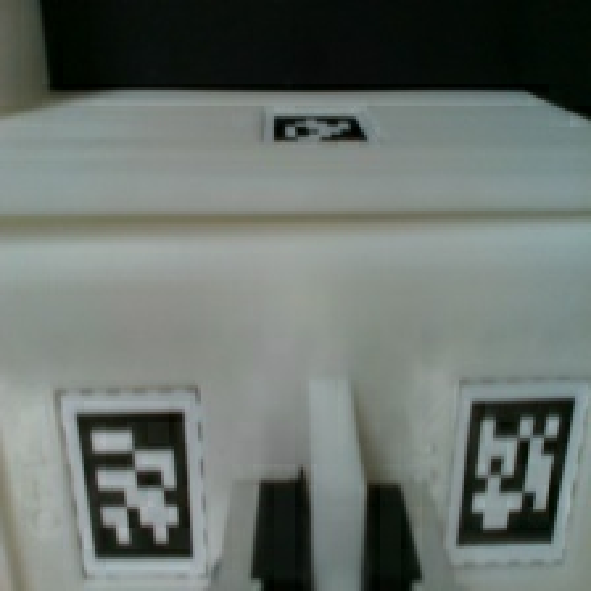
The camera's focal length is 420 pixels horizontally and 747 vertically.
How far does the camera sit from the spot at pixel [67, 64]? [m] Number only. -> 0.117
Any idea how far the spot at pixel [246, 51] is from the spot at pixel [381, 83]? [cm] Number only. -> 3.9
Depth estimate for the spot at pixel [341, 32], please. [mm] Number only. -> 117
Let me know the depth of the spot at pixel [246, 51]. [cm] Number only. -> 11.8
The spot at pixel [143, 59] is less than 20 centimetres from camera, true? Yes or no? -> Yes
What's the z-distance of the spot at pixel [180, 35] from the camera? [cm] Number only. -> 11.6
